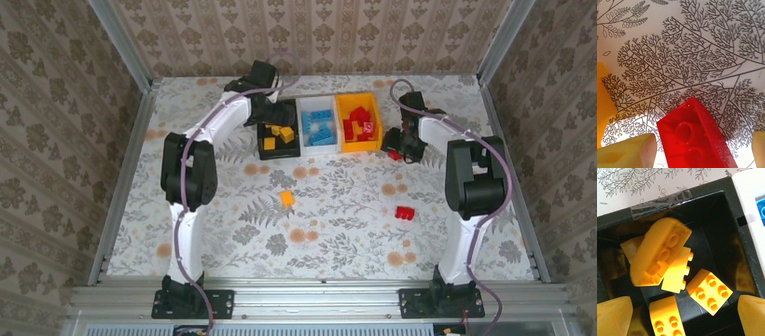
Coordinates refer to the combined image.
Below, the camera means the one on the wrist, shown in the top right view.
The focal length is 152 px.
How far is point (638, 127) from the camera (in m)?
0.112
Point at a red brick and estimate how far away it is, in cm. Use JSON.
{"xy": [693, 140], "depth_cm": 8.7}
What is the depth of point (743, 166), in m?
0.106
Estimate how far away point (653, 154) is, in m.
0.088
